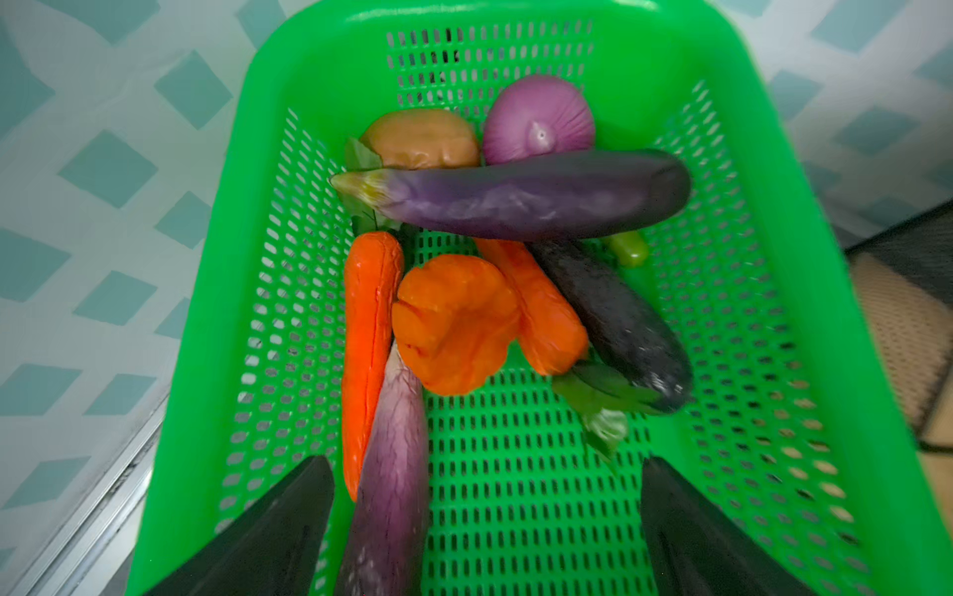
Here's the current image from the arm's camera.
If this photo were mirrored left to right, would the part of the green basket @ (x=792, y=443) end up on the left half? yes
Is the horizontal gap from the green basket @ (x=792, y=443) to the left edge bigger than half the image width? yes
